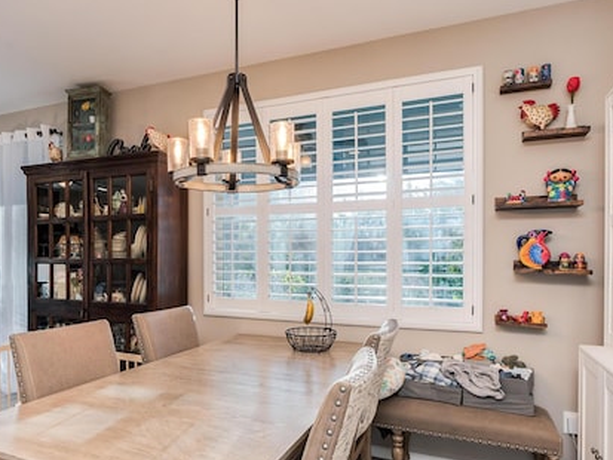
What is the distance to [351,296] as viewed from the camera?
2.90 metres

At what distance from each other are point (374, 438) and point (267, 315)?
3.50ft

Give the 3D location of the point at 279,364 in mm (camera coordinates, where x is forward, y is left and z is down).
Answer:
(2092, 136, 662)

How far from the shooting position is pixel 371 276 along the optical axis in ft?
9.39

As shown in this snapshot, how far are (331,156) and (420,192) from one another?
0.63 meters

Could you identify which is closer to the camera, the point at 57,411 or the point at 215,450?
the point at 215,450

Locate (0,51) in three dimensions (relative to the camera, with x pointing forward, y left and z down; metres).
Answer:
(2.88, 2.10, -1.22)

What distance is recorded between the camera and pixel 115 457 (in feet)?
3.47

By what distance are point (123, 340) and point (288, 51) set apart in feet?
7.90

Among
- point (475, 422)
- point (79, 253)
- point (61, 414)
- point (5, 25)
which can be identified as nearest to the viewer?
point (61, 414)

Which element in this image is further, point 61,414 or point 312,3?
point 312,3

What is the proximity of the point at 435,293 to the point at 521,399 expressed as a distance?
2.39 feet

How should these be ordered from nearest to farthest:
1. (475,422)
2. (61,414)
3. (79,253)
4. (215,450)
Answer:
(215,450) < (61,414) < (475,422) < (79,253)

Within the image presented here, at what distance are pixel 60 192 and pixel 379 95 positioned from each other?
103 inches

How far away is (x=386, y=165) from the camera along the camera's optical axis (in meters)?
2.88

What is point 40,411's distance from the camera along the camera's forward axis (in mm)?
1348

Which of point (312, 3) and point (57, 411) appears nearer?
point (57, 411)

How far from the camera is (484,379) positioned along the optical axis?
2.33 metres

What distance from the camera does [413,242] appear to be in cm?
279

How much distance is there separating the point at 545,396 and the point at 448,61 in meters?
2.03

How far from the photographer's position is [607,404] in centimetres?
182

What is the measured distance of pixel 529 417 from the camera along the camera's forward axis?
87.8 inches

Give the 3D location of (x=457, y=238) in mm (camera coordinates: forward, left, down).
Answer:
(2711, -889, 59)
